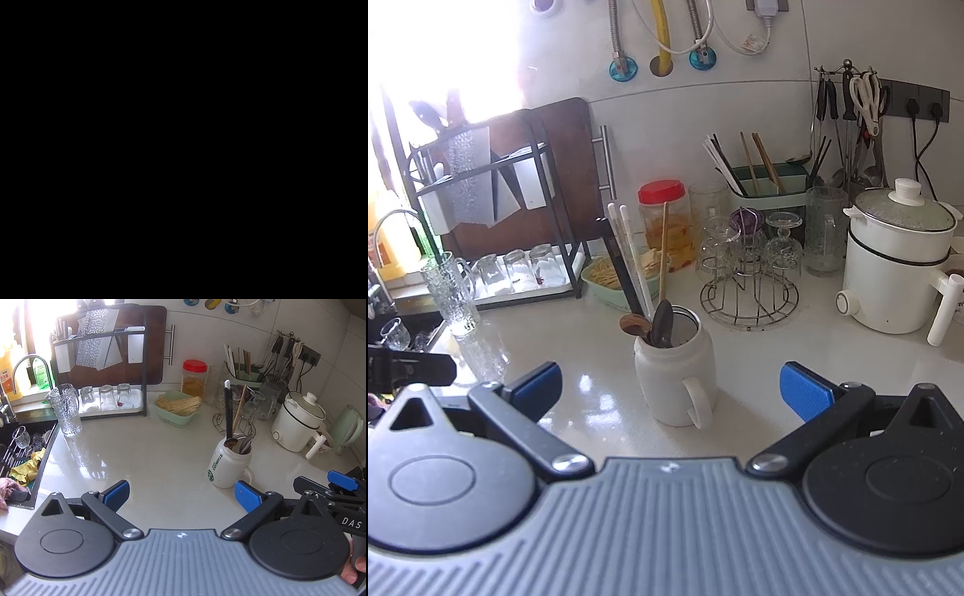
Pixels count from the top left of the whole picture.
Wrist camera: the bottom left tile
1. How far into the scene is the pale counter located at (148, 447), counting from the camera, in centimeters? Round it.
49 cm
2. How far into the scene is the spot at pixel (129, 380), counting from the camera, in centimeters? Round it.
57 cm
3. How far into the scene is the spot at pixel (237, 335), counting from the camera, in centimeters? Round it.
58 cm
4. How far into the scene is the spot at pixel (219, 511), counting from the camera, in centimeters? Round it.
39 cm
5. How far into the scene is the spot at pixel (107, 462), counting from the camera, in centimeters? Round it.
44 cm
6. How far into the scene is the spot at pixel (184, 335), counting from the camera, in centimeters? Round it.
55 cm
